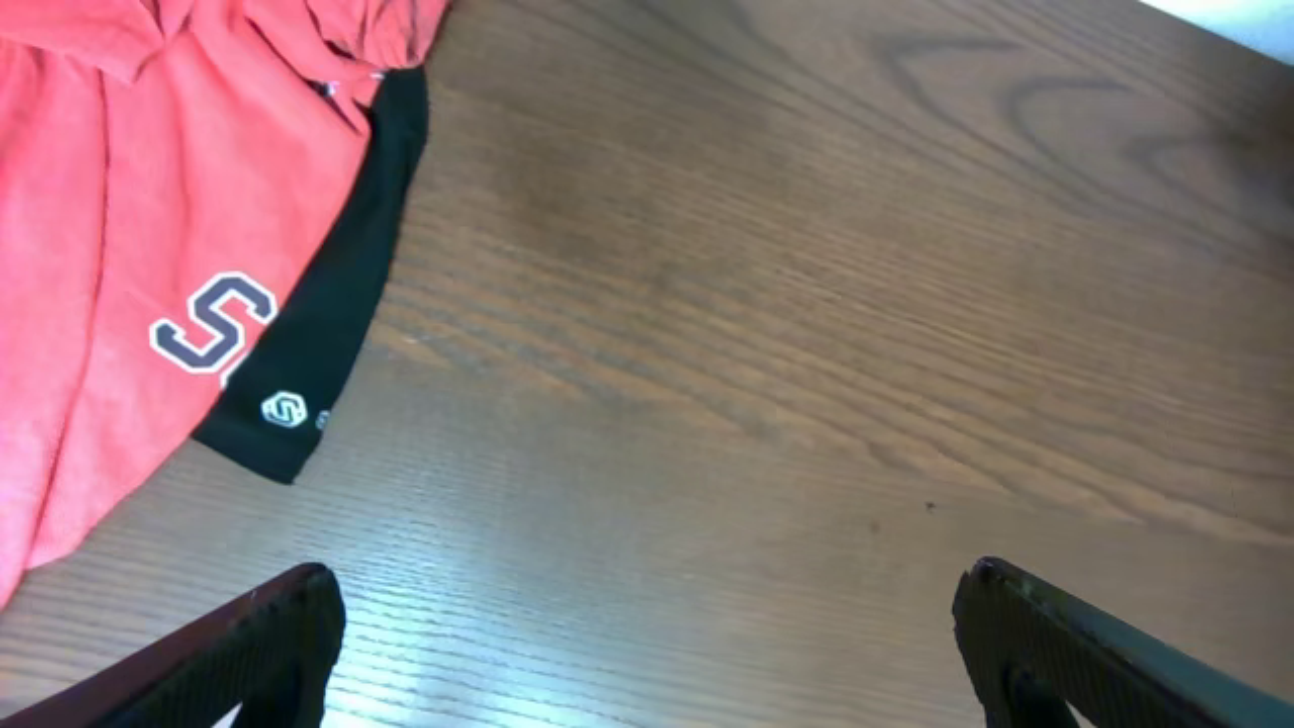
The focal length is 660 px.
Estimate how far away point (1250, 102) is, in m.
0.47
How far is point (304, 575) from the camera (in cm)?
8.6
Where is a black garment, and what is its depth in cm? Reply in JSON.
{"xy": [267, 417], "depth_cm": 30.9}
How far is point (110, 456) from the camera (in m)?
0.29
